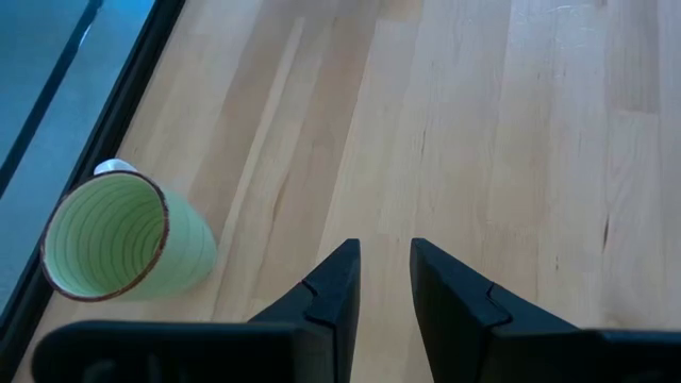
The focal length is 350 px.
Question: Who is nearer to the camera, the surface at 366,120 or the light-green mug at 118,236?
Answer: light-green mug at 118,236

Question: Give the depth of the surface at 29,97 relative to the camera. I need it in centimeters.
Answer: 156.3

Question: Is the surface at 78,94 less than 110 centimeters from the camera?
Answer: No.

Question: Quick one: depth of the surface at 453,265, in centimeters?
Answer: 8.4

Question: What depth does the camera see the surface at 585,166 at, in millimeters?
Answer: 311

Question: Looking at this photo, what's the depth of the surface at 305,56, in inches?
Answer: 15.1

